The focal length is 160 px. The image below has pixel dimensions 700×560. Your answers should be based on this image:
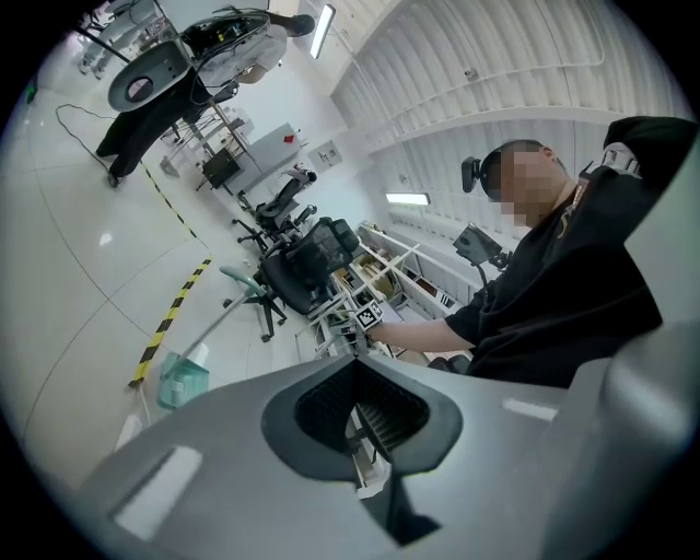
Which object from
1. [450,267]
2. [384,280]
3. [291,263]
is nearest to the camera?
[291,263]

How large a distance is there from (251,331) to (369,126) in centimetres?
388.3

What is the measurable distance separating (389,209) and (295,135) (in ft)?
8.957

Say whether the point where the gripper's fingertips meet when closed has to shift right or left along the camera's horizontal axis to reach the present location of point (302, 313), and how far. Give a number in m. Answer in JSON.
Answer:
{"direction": "left", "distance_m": 0.367}

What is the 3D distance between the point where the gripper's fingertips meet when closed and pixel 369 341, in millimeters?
474

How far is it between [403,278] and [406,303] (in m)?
1.871

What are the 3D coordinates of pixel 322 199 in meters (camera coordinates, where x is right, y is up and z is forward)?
(-0.623, 1.671, 3.241)

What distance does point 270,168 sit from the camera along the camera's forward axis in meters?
2.392

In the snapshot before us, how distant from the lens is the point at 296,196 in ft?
9.904

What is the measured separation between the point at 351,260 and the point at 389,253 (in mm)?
1781

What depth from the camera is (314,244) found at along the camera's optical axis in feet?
5.027

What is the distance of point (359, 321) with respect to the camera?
52.5cm

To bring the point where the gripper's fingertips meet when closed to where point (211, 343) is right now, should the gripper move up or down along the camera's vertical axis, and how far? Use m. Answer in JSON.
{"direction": "down", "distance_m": 0.307}

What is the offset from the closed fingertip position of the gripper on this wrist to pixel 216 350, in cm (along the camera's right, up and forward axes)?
(-75.9, -34.4, 61.0)

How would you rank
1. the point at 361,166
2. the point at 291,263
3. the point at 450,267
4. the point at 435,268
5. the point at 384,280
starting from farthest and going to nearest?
the point at 361,166
the point at 450,267
the point at 384,280
the point at 435,268
the point at 291,263

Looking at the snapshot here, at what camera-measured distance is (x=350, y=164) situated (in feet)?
10.165

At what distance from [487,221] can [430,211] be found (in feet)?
4.052

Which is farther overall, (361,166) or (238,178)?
(361,166)

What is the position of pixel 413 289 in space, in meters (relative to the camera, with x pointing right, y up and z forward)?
(0.841, -0.140, 2.151)

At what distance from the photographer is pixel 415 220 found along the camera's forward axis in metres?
3.613

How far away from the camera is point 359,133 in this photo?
283.1 cm

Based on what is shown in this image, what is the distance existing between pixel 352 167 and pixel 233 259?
302.6 centimetres

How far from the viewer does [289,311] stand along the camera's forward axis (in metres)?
1.940

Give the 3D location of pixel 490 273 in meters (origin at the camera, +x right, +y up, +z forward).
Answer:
(2.068, 0.075, 2.040)

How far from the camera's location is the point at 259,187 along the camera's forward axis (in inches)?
105.50

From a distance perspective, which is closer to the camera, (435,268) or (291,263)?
(291,263)
